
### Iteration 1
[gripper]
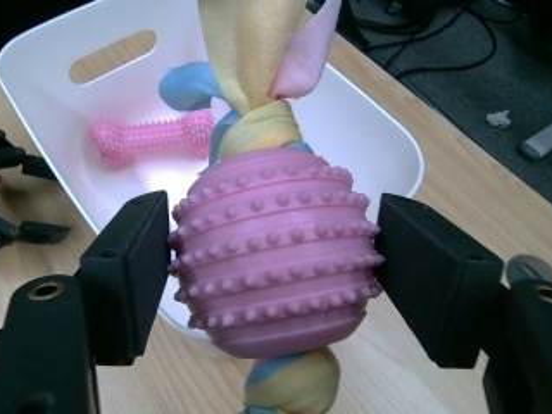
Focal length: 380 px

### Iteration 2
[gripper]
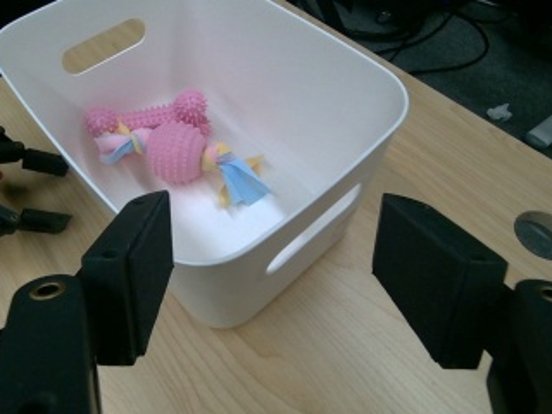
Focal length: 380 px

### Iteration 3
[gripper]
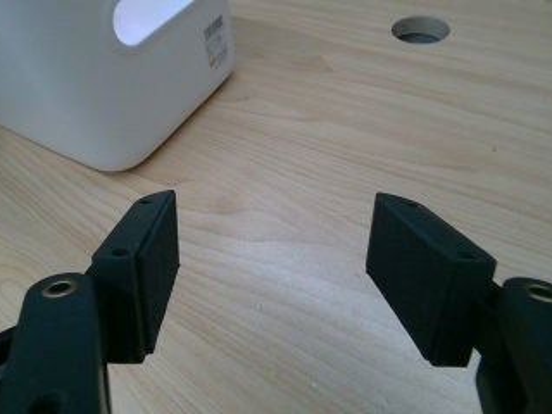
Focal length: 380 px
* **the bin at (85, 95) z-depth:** 8.2 in
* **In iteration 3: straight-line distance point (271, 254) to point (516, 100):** 8.5 in
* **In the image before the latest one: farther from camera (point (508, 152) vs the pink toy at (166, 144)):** Point (508, 152)
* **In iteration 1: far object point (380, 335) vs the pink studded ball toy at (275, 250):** Point (380, 335)
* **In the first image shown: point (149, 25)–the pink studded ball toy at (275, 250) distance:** 12.0 in
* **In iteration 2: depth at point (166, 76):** 15.3 in
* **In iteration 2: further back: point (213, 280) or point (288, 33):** Point (288, 33)
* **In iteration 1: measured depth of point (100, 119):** 12.8 in
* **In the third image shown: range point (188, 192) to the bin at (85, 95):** 3.5 in
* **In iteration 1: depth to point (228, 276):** 3.0 in
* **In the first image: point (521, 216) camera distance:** 15.5 in
